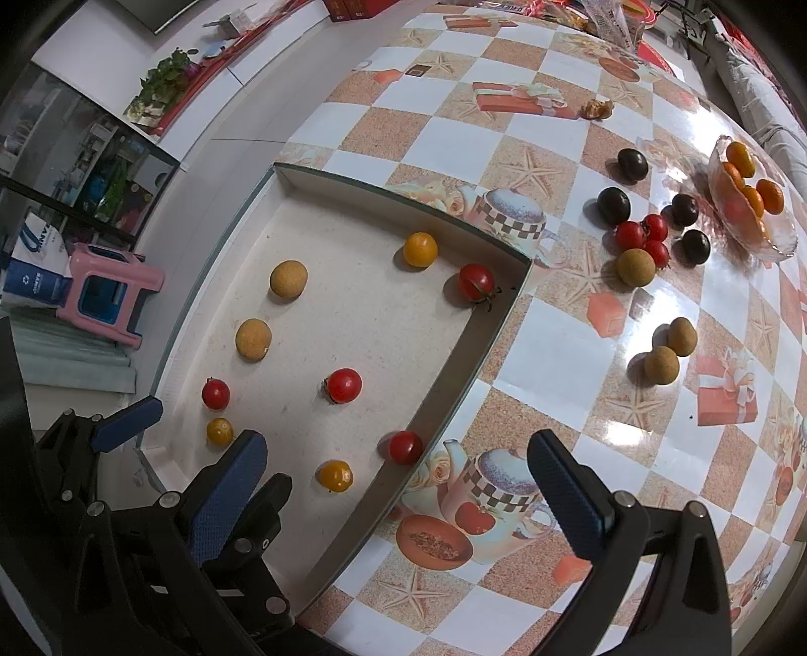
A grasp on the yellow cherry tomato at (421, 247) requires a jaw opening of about 2.2 cm.
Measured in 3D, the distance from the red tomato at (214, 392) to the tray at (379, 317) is 13.6 cm.
